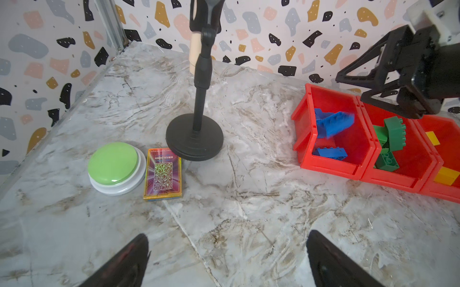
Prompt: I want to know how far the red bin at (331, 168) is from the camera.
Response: Roughly 12.4 inches.

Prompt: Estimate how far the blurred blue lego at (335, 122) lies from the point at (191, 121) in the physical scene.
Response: Around 11.2 inches.

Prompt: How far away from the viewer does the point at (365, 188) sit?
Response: 13.4 inches from the camera.

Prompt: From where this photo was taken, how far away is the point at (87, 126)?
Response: About 12.7 inches.

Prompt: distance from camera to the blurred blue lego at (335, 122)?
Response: Its depth is about 12.5 inches.

